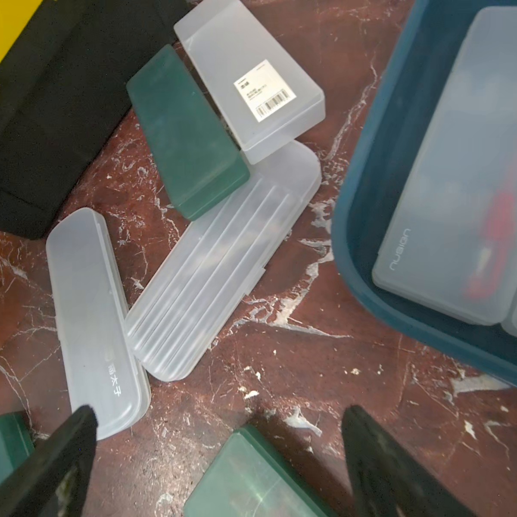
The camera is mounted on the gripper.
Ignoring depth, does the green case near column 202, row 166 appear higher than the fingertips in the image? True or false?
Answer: True.
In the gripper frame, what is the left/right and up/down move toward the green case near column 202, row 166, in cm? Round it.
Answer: You'd move 1 cm to the left and 4 cm up.
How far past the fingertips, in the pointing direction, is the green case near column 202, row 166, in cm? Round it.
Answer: 19 cm or so.
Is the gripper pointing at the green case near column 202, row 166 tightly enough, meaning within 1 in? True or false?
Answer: False
